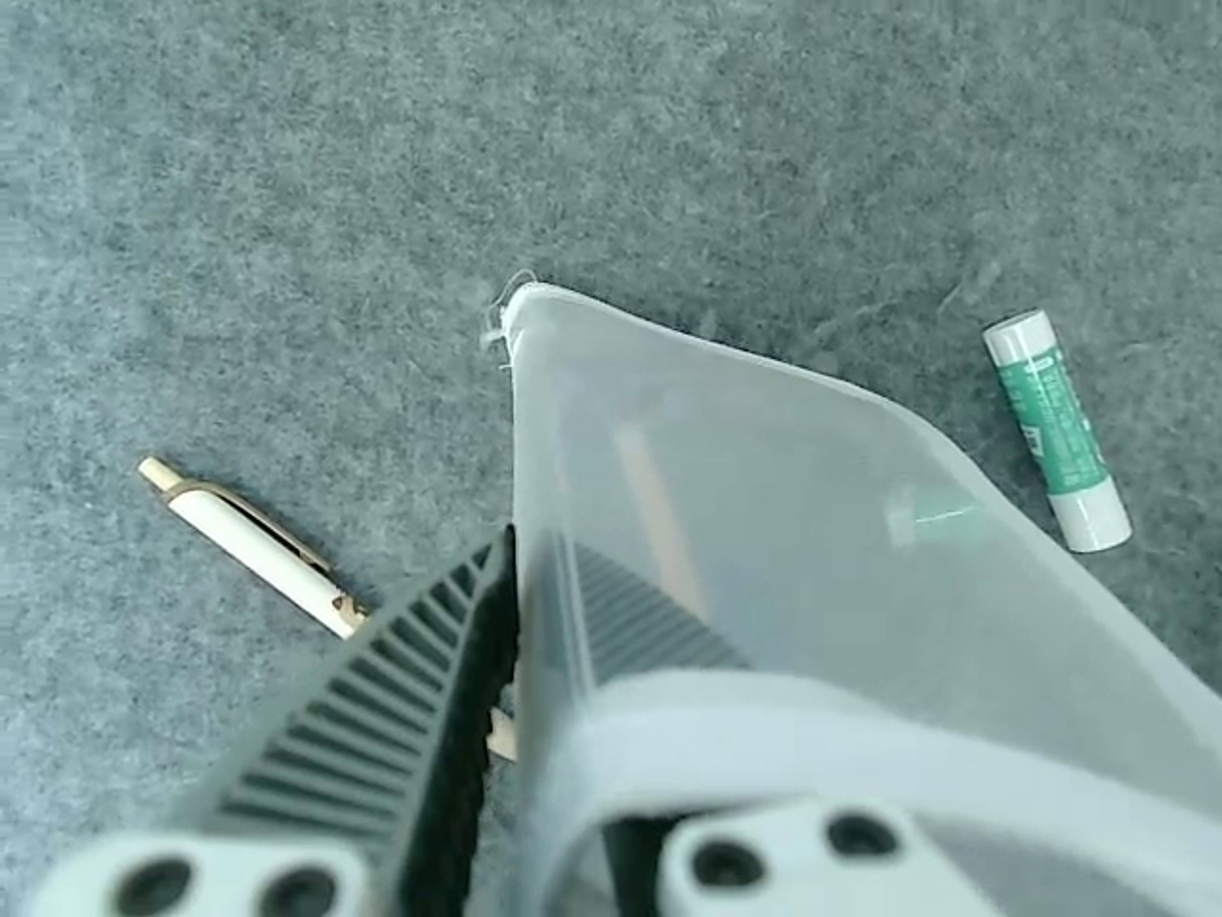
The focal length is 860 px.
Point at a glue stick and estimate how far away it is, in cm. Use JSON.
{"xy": [1056, 430], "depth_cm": 26.3}
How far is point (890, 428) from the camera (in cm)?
26.1
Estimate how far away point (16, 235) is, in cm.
23.8
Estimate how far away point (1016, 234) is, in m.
0.259
